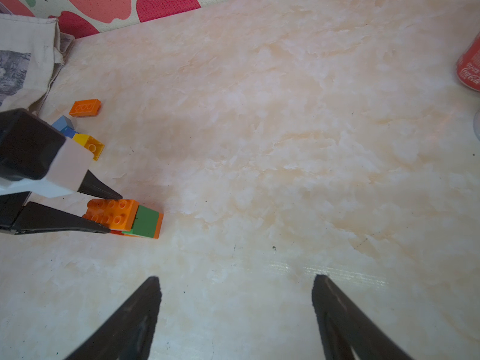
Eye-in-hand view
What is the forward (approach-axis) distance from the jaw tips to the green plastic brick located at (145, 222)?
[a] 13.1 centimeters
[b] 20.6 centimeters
a
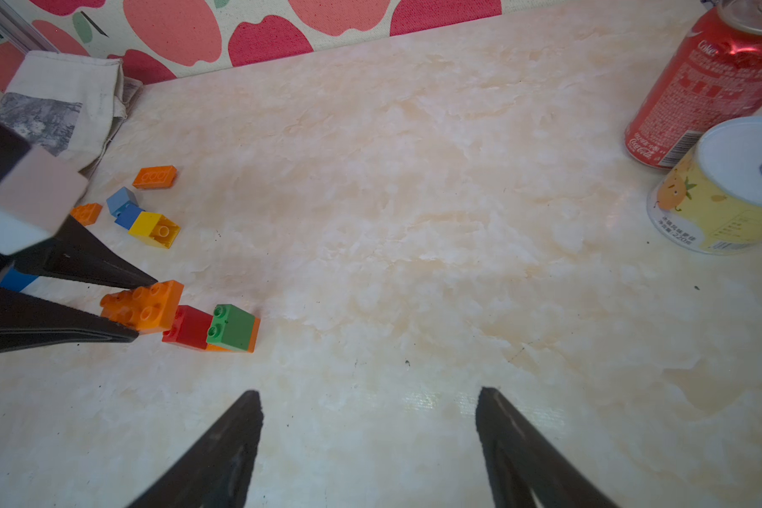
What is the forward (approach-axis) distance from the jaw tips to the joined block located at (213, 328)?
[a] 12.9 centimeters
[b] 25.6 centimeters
a
